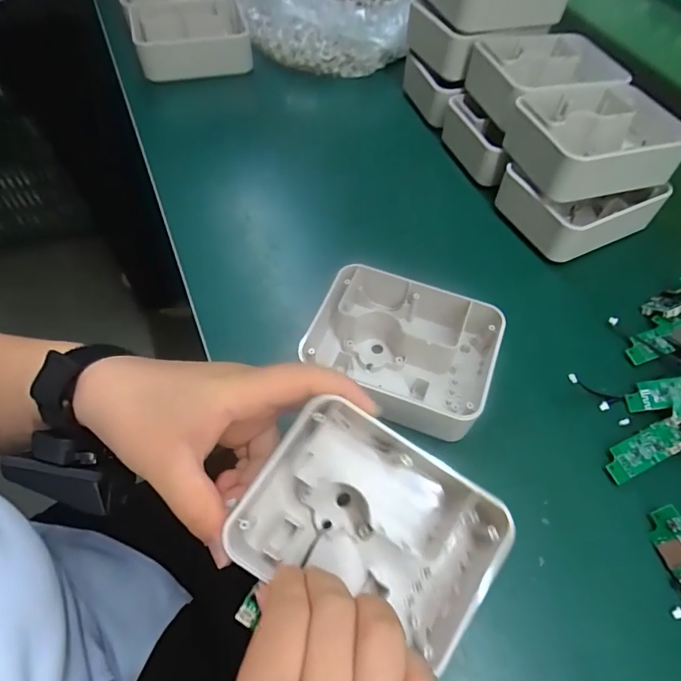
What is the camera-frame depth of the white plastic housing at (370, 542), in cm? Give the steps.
Opposite edges: (259, 471), (486, 595)
Real span across the view ≈ 14.4 cm
Span in the image = √((486 − 259)² + (595 − 471)²) = 259 px
Focal length ≈ 460 px
Distance from the camera = focal length × real span ÷ span in the image = 460 × 14.4 ÷ 259 = 25.6 cm
